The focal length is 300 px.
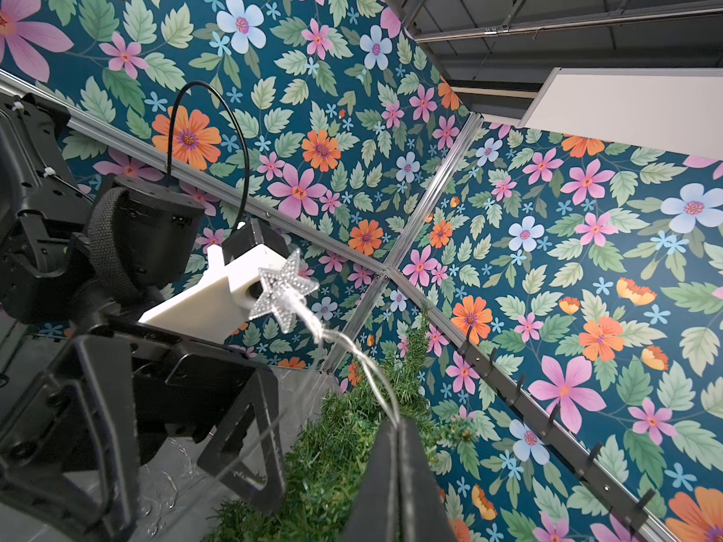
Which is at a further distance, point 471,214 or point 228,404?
point 471,214

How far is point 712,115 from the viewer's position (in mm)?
557

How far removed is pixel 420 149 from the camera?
901mm

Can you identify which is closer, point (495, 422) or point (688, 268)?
point (688, 268)

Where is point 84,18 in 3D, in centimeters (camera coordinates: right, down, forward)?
(-44.4, -38.0, 52.6)

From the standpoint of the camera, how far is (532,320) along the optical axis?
2.097ft

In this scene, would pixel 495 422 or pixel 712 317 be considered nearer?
pixel 712 317

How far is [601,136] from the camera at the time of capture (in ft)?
2.362

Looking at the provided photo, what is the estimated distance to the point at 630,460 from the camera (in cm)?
45.9

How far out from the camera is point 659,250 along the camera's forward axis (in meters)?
0.496

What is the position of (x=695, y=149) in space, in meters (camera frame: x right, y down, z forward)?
(0.700, -0.237, 0.564)

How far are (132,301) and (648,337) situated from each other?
70.3 centimetres

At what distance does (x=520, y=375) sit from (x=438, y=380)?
0.731 feet

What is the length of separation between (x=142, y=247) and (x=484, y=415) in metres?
0.704

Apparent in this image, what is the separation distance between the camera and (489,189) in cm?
81.7

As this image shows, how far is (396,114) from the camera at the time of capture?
0.823 metres

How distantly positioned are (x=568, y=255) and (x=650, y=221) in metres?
0.147
